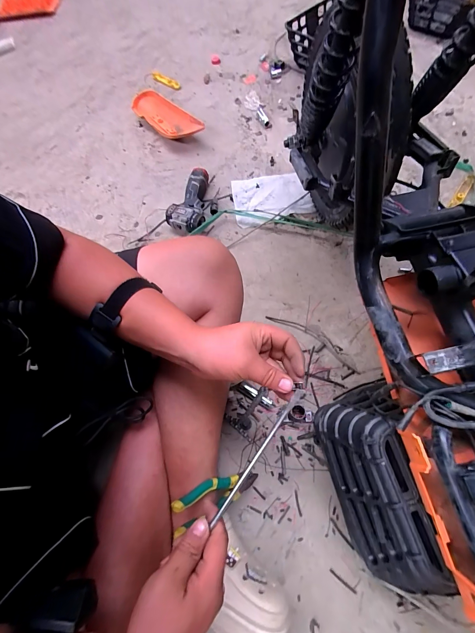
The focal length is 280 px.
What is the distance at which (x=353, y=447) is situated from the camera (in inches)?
15.45

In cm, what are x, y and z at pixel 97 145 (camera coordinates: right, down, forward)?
(-46.4, -56.6, 91.6)

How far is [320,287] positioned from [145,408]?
1.593 feet

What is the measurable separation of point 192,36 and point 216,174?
2.209 feet

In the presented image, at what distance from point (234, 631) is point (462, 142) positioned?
127.2cm

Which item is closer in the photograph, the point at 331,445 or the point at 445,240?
the point at 445,240

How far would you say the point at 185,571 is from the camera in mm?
262

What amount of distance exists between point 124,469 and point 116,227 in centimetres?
64.7

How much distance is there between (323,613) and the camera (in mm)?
462

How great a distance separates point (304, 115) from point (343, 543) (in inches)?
28.77

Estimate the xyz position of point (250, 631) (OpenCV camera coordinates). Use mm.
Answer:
(17, 418, 367)

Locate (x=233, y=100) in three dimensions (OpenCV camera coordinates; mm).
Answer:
(-14, -713, 911)

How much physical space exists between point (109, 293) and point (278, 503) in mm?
487

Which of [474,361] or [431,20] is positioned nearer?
[474,361]

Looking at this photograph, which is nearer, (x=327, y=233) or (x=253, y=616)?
(x=253, y=616)

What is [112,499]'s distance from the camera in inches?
16.21

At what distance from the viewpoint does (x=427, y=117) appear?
2.890 feet

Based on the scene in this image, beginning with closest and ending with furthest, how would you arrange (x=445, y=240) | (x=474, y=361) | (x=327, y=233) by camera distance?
1. (x=474, y=361)
2. (x=445, y=240)
3. (x=327, y=233)

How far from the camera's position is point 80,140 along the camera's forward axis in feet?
3.113

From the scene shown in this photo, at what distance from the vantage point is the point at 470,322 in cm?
34.3

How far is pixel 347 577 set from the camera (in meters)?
0.475

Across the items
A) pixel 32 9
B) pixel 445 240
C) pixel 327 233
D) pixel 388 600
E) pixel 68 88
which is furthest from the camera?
pixel 32 9

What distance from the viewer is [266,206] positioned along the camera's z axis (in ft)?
2.521
